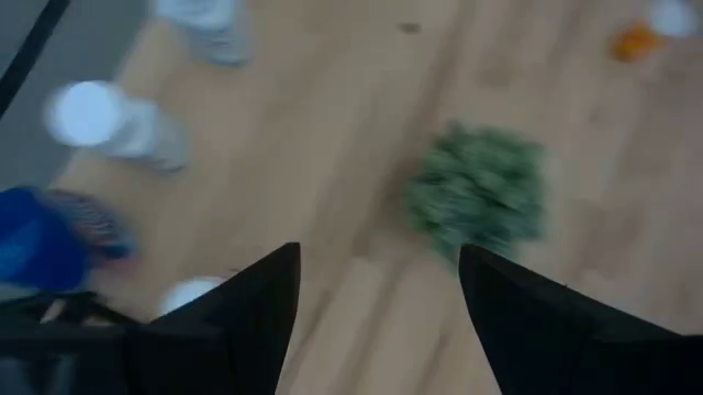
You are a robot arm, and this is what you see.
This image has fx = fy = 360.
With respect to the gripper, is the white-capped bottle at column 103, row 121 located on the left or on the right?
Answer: left
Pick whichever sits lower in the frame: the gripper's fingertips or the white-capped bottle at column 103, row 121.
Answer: the gripper's fingertips
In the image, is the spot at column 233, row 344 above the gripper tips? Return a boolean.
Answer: false
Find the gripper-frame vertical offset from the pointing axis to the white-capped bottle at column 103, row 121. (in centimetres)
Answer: up 3.0 centimetres
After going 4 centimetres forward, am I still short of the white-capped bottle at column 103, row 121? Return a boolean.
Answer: true
